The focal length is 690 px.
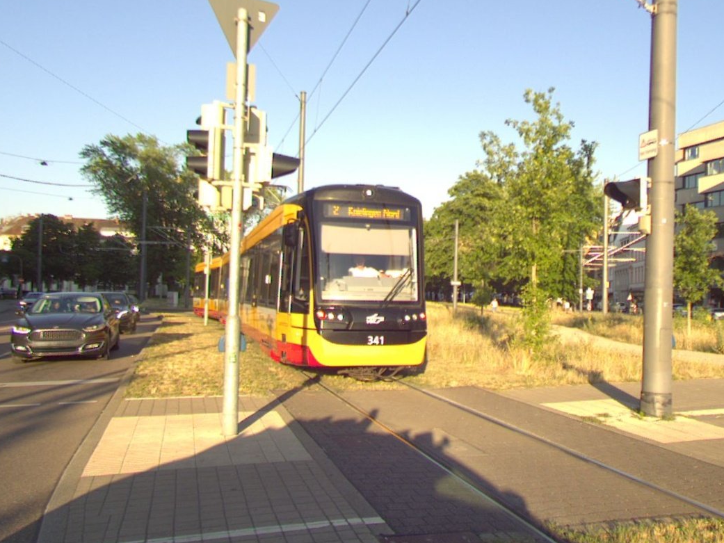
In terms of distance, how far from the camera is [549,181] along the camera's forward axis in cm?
1293

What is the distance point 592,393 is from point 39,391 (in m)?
8.43

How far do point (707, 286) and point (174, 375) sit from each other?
19.1 m

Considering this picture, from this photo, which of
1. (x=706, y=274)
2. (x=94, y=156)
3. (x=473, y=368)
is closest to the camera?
(x=473, y=368)

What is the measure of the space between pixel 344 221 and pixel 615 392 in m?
5.13

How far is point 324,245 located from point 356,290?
908 millimetres

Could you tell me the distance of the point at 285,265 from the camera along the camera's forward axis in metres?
12.8

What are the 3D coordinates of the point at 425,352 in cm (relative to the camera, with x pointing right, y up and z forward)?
(107, -131, 1147)

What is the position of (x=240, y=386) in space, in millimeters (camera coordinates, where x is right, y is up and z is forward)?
(-1890, -1768, 11201)

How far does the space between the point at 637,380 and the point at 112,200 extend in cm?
7880

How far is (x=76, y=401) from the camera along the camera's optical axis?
979cm

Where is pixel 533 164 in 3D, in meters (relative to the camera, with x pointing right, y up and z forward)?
(3.58, 2.16, 14.11)

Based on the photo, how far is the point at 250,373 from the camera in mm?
13305

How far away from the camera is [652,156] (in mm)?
8596

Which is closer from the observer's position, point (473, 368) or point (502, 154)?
point (502, 154)

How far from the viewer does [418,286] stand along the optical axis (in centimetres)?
1261

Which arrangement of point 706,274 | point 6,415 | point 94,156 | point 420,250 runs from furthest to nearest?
1. point 94,156
2. point 706,274
3. point 420,250
4. point 6,415

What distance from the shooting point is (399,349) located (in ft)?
37.0

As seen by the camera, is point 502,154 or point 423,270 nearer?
point 423,270

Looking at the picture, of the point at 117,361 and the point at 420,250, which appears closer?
the point at 420,250

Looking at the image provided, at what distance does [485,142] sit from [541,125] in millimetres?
1262

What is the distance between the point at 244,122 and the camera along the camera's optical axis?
745 cm

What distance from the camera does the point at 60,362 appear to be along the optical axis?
1556cm
